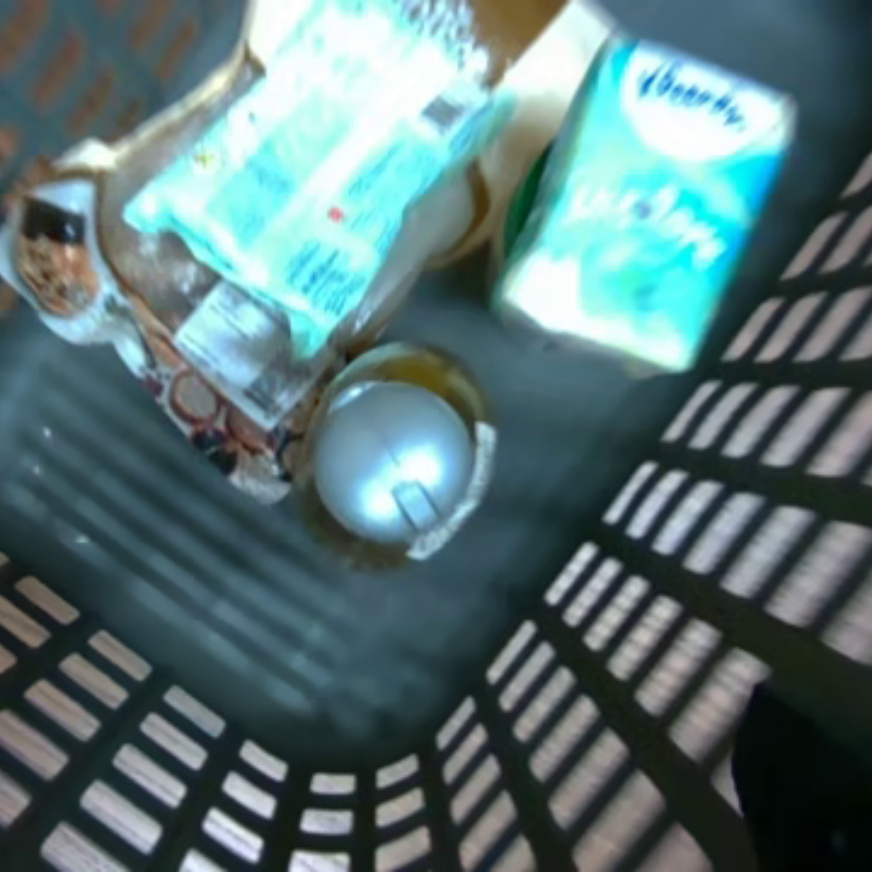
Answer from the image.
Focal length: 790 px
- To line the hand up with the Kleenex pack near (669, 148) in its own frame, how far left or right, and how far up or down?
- 0.08 m to the right / 0.05 m up
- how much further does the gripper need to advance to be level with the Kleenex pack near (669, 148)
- 0.14 m
